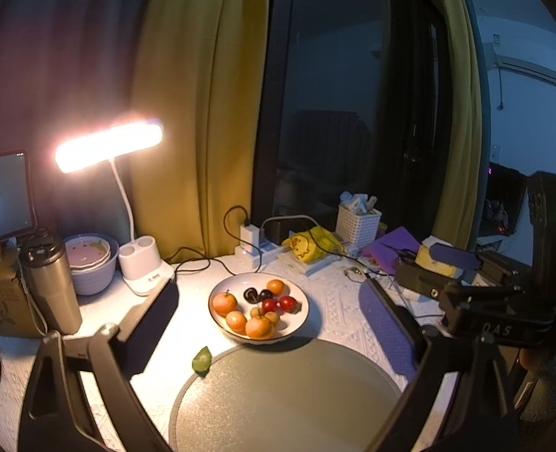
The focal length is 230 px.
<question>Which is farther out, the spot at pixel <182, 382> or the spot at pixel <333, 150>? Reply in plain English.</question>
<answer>Between the spot at pixel <182, 382> and the spot at pixel <333, 150>, the greater distance from the camera belongs to the spot at pixel <333, 150>.</answer>
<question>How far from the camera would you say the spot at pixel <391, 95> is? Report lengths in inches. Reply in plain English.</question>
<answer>Seen from the camera, the spot at pixel <391, 95> lies at a depth of 33.4 inches.</answer>
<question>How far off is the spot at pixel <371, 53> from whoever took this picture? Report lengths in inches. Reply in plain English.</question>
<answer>Seen from the camera, the spot at pixel <371, 53> lies at a depth of 26.9 inches.</answer>
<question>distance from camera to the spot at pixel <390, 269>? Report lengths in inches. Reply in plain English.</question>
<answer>The spot at pixel <390, 269> lies at roughly 20.0 inches from the camera.</answer>
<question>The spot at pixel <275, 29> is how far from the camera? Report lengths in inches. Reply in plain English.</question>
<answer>The camera depth at the spot at pixel <275, 29> is 17.2 inches.</answer>
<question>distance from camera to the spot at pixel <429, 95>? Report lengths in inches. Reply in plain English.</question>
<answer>The camera sees the spot at pixel <429, 95> at a depth of 33.3 inches.</answer>
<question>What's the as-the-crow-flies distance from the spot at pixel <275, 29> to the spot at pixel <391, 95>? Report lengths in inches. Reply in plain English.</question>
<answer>distance from the spot at pixel <275, 29> to the spot at pixel <391, 95> is roughly 26.6 inches</answer>
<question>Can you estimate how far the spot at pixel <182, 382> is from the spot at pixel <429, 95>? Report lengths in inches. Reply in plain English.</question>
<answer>distance from the spot at pixel <429, 95> to the spot at pixel <182, 382> is roughly 54.3 inches</answer>
